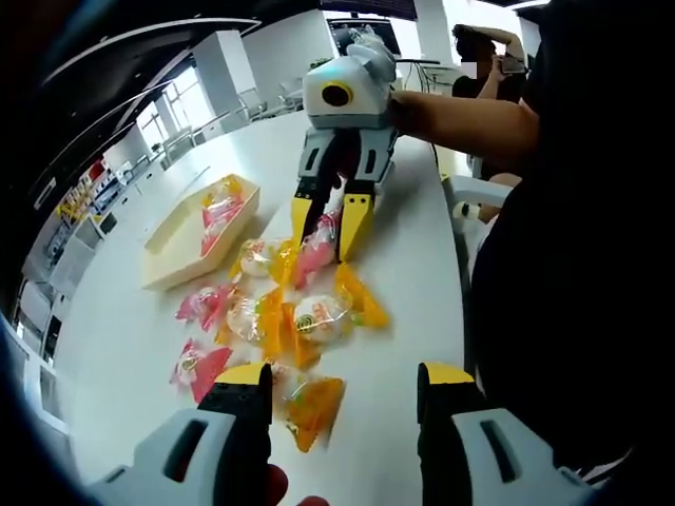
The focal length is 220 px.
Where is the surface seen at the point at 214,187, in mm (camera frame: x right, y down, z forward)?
(-212, -113, 306)

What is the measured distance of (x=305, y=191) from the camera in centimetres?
18.4

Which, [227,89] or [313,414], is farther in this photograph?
[227,89]

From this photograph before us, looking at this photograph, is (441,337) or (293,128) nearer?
(441,337)

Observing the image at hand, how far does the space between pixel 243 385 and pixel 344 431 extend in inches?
2.66

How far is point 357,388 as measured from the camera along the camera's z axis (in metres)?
0.12

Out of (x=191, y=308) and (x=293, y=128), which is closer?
(x=191, y=308)

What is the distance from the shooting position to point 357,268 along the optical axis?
180 mm

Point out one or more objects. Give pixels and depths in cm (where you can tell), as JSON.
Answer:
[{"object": "pink-wrapped marshmallow", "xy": [319, 246], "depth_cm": 16.0}, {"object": "bowl", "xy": [174, 248], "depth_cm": 25.8}, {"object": "loose marshmallows", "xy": [276, 315], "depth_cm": 14.1}, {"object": "table", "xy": [148, 337]}, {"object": "orange-wrapped marshmallow", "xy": [306, 405], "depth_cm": 10.0}]

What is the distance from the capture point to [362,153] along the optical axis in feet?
0.58

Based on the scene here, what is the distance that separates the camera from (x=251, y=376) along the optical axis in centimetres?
8.7

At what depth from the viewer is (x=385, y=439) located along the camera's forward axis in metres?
0.09

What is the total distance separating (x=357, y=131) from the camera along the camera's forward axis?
18.9 cm

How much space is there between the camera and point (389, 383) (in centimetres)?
11.7

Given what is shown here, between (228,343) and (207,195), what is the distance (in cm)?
26.8

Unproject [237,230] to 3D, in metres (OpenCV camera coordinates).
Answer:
(-0.118, -0.029, 0.225)

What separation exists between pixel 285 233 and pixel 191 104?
17.095 feet

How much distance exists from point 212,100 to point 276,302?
438.2cm
